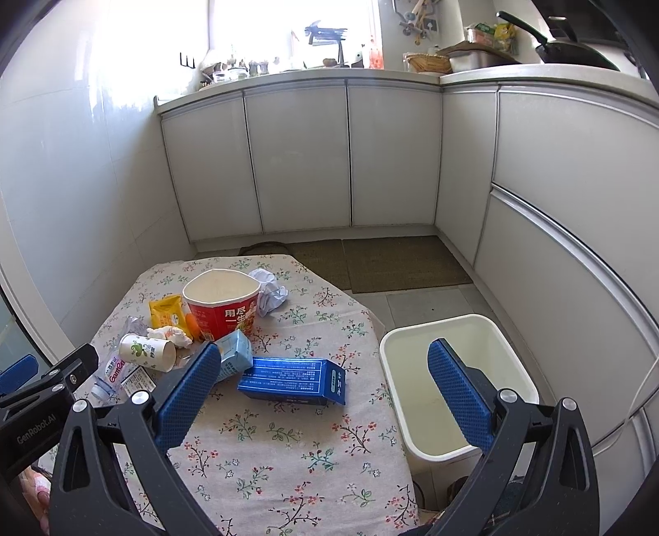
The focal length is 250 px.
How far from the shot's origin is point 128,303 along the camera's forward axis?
1.616 ft

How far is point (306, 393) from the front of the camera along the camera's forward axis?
28.1 centimetres

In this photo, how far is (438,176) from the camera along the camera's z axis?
100.3 centimetres

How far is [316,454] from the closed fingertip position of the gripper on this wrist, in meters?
0.22

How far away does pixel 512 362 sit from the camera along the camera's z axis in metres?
0.31

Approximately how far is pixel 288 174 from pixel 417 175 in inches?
21.79

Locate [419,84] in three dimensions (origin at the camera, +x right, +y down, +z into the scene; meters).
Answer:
(0.384, -0.763, 0.770)

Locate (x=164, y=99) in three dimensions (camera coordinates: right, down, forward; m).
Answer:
(-0.732, -0.795, 0.788)

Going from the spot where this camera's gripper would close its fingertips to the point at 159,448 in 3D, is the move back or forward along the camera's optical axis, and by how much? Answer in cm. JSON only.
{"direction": "back", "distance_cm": 8.4}

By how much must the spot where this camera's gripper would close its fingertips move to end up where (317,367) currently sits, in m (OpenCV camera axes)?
(-0.011, 0.084, 0.181)

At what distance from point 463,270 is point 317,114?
2.845 ft

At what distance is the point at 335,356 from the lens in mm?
371

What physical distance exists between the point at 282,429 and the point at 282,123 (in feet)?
3.26

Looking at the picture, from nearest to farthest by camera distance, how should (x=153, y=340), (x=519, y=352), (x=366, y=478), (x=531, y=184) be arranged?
(x=366, y=478) → (x=153, y=340) → (x=531, y=184) → (x=519, y=352)

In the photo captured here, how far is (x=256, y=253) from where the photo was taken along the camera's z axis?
115.8 cm

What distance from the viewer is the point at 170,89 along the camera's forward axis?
0.81 meters

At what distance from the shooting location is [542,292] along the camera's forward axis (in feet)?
1.50

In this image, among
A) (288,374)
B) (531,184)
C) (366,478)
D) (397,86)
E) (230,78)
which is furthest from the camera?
(230,78)

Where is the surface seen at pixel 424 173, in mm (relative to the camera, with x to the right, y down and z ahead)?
(439, -434, 1000)

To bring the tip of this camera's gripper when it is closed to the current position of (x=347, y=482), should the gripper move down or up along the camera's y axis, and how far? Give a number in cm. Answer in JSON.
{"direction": "down", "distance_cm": 20.0}

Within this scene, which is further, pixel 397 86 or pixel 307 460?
pixel 397 86

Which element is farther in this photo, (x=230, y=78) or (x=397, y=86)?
(x=230, y=78)

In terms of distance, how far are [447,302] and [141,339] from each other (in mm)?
884

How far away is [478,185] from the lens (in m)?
0.71

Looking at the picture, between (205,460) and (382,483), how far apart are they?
0.708 ft

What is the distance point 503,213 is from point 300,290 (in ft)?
2.04

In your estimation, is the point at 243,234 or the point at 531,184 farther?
the point at 243,234
